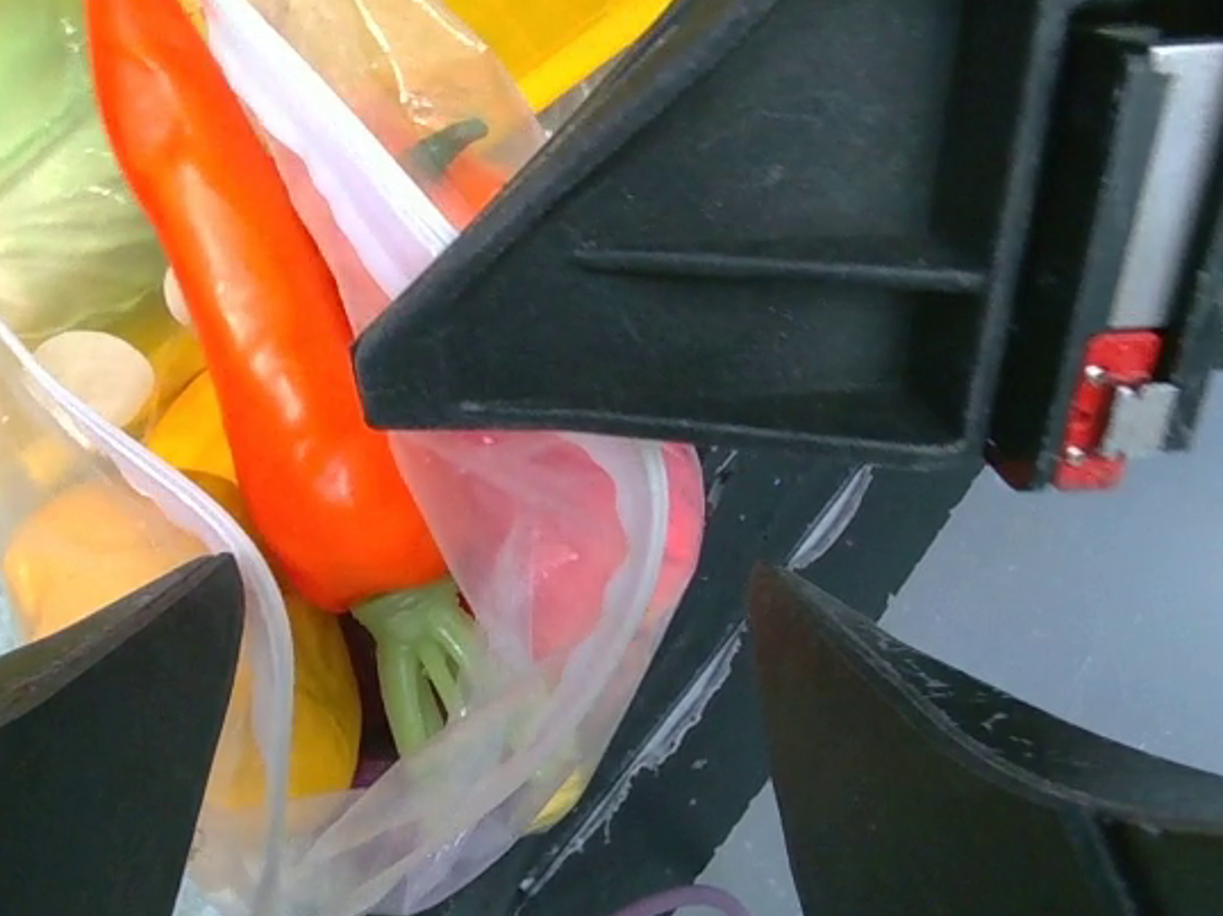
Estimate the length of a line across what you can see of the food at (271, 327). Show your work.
True size ≈ 2.7 cm
Edges: (206, 354), (336, 301)
Size in the image = sqrt((336 - 206)^2 + (354 - 301)^2) = 140 px
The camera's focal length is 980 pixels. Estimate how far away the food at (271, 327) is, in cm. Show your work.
Depth = focal length * true size / size in the image = 980 * 2.7 / 140 = 18.9 cm
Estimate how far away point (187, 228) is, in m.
0.181
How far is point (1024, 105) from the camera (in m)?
0.101
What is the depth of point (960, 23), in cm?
10.9
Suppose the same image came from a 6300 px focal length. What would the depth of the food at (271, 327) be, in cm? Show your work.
Depth = focal length * true size / size in the image = 6300 * 2.7 / 140 = 121.5 cm
